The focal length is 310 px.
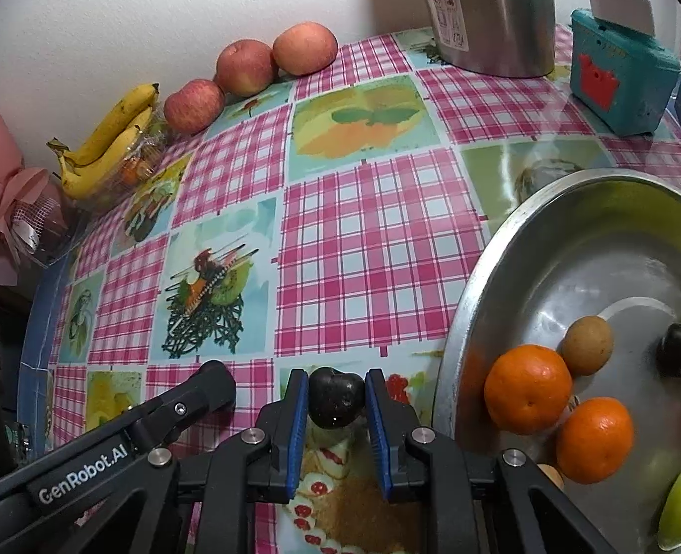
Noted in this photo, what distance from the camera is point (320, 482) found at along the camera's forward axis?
12.3 cm

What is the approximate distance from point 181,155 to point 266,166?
168 millimetres

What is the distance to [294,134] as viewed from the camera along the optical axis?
23.6cm

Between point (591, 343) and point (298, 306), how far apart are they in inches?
5.82

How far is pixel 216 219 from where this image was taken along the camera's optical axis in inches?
8.95

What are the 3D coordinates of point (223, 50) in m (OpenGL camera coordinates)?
(-0.139, 0.282, -0.277)

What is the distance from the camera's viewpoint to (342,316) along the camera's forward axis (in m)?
0.16

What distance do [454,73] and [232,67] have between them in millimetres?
239

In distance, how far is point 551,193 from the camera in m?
0.11

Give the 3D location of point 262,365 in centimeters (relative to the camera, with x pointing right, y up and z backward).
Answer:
(-4.4, -4.9, -16.0)

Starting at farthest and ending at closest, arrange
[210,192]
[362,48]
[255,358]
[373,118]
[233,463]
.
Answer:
[362,48] → [210,192] → [373,118] → [255,358] → [233,463]

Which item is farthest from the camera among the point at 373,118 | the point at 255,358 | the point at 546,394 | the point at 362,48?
the point at 362,48

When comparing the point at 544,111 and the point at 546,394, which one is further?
the point at 544,111

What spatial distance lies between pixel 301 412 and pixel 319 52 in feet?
1.10

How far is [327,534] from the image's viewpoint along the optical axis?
0.11 meters

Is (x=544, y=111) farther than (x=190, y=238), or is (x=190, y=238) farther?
(x=190, y=238)

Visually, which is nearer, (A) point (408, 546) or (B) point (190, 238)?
(A) point (408, 546)

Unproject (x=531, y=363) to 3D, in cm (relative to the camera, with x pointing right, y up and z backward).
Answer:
(6.9, -2.9, -9.0)

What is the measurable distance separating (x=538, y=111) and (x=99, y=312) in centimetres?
44.8

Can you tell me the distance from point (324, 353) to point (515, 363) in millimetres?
92

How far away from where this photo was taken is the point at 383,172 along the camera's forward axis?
0.614ft

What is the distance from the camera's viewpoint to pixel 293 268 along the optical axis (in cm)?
17.9

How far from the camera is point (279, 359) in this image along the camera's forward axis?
15.8cm
